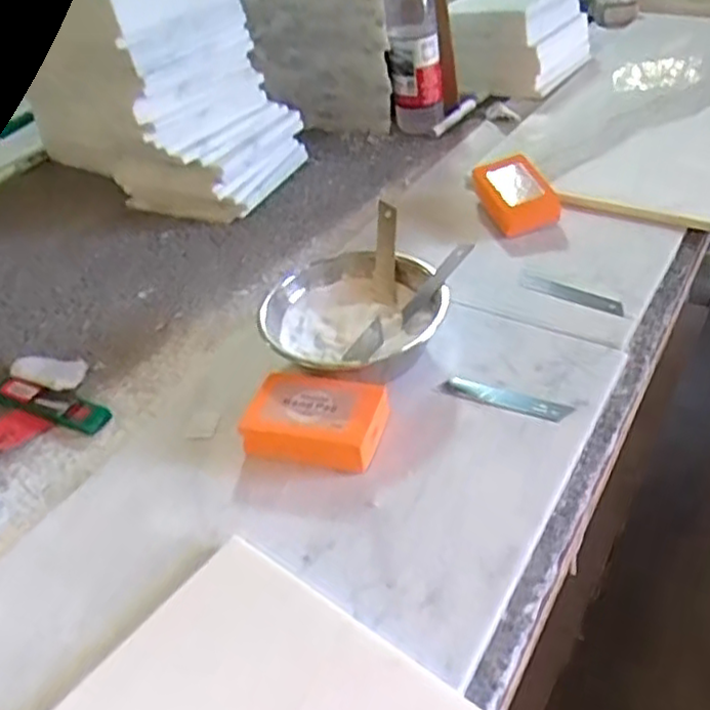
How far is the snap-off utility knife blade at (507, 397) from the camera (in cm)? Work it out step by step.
Edge pixels: (441, 383), (568, 416)
Actual size ≈ 10.0 cm
Apparent size = √((568 − 441)² + (416 − 383)²) = 131 px
Focal length ≈ 730 px
Distance from the camera = focal length × actual size ÷ apparent size = 730 × 10.0 ÷ 131 = 55.7 cm
